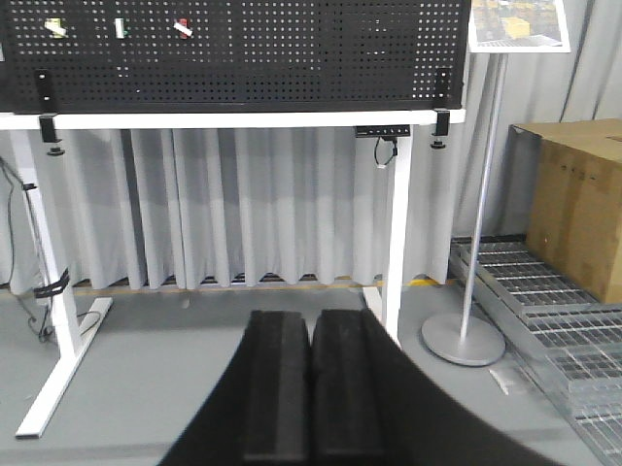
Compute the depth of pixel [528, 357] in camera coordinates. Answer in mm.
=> Depth: 1533 millimeters.
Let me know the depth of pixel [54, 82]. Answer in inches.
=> Roughly 40.6 inches.
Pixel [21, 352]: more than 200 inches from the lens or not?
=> no
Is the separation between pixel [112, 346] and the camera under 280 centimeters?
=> yes
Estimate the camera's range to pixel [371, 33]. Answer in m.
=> About 1.056 meters.
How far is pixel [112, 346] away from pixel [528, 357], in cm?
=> It's about 136.4 centimeters.
